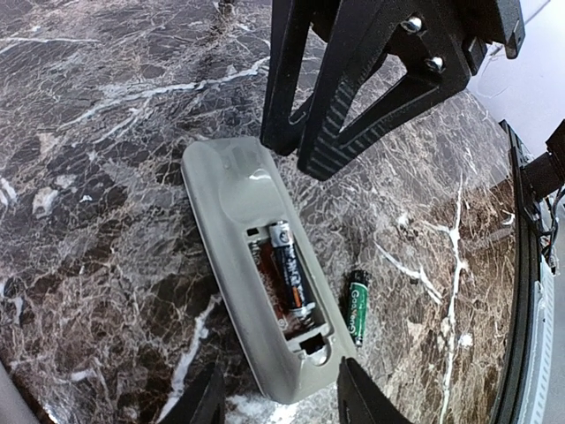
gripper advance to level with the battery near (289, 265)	46mm
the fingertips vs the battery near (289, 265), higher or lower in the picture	lower
